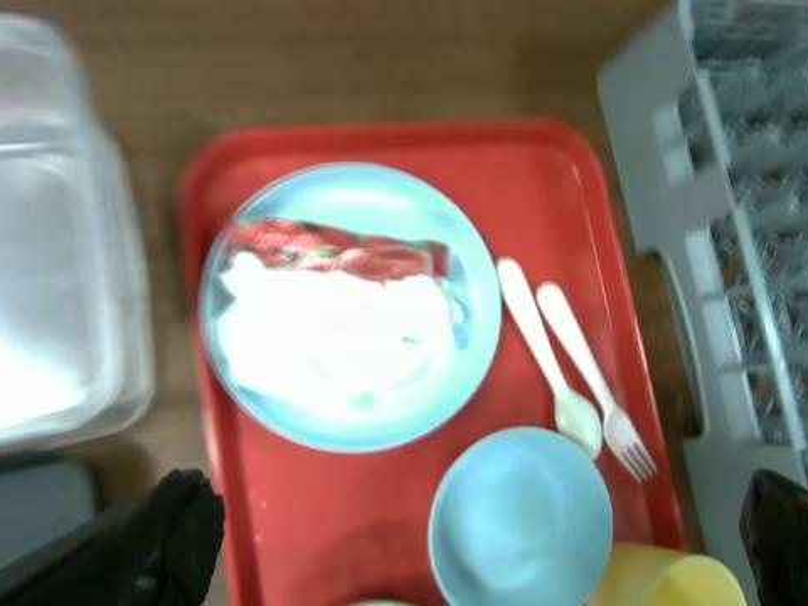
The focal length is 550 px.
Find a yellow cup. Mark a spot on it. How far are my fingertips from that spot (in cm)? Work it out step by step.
Where the fingertips would meet: pixel (477, 498), depth ≈ 9.5 cm
Yellow cup: pixel (655, 578), depth ≈ 31.3 cm
Forward = object depth − fingertip depth = 31.3 − 9.5 = 21.8 cm
Right of the fingertips ≈ 10.0 cm
Down from the fingertips ≈ 12.4 cm
Distance = √(forward² + right² + down²) = √(21.8² + 10.0² + 12.4²) = 27.0 cm
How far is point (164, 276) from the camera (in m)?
0.332
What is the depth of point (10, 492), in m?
0.290
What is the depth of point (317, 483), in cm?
33.8
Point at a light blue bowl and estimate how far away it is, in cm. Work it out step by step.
Position in the image: (520, 519)
Opposite edges: (431, 516), (611, 516)
Apparent size = 611 − 431 = 180 px
True size ≈ 11.6 cm
Distance from the camera = focal length × true size ÷ apparent size = 550 × 11.6 ÷ 180 = 35.4 cm
